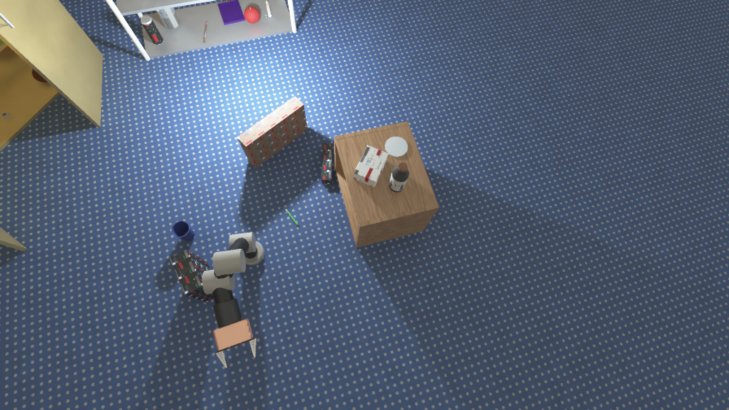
the coaster at column 396, row 146 distance from viewpoint (m) ... 1.44
range point column 338, row 173 to the coaster at column 396, row 146 (m) ... 0.36
measured depth of the bottle at column 399, row 177 (m) ... 1.26
which nearer the box at column 370, row 166 or point column 202, row 7 ... box at column 370, row 166
true distance the bottle at column 399, row 177 to the box at column 370, row 166 (m) ... 0.13
